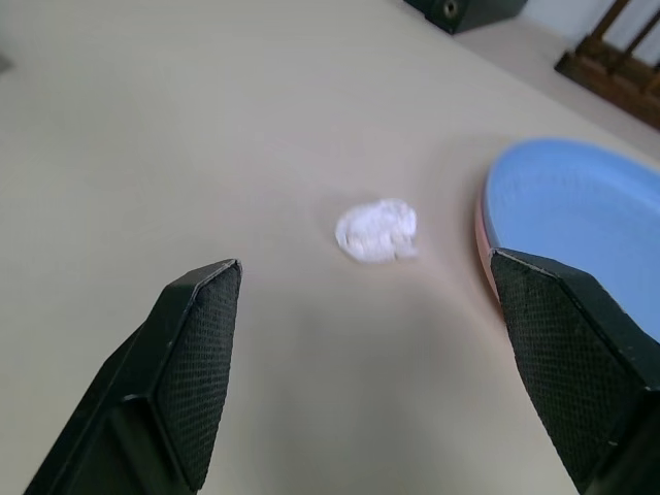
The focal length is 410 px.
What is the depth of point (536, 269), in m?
0.080
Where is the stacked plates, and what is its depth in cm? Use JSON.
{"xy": [579, 211], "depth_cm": 26.7}
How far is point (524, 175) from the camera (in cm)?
25.3
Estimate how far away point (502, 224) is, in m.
0.227
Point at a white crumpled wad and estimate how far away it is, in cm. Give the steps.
Location: (378, 229)
Endpoints: (336, 239), (415, 225)
Size in pixels = √((415 - 336)² + (239 - 225)²) = 80 px
True size ≈ 4.2 cm
Distance from the camera = focal length × true size / size in pixels = 410 × 4.2 / 80 = 21.5 cm
